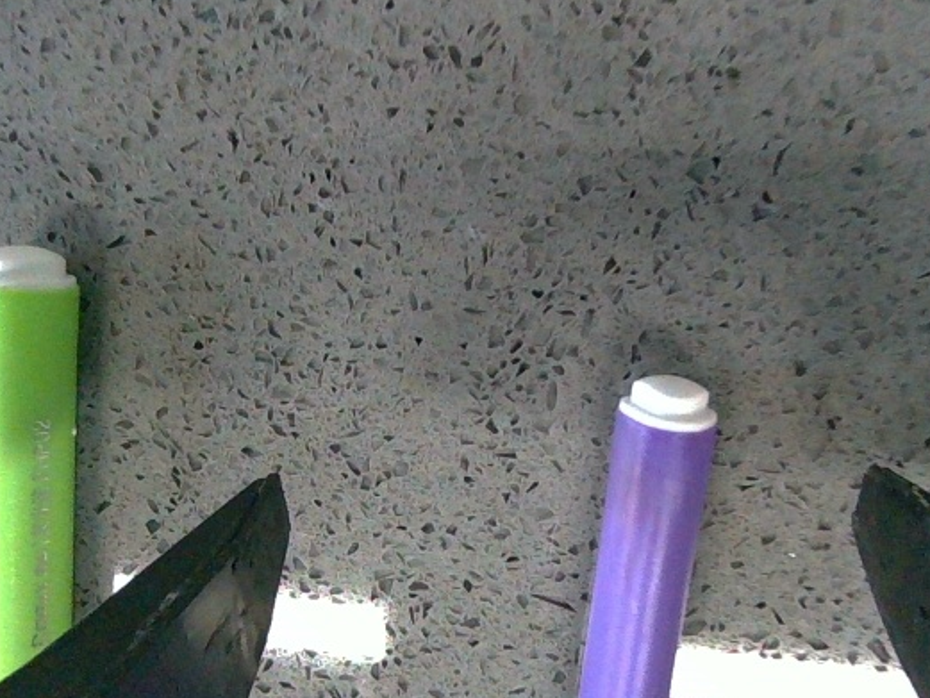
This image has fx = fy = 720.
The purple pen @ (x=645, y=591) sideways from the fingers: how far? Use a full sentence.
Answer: Measured sideways from the fingers, the position of the purple pen @ (x=645, y=591) is 15mm to the right.
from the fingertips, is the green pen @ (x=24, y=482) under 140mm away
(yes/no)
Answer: Yes.
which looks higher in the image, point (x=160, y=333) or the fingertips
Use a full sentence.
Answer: In the image, point (x=160, y=333) appears higher than the fingertips.
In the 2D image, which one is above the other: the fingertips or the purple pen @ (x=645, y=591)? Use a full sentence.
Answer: The fingertips appear above the purple pen @ (x=645, y=591) in the 2D image.
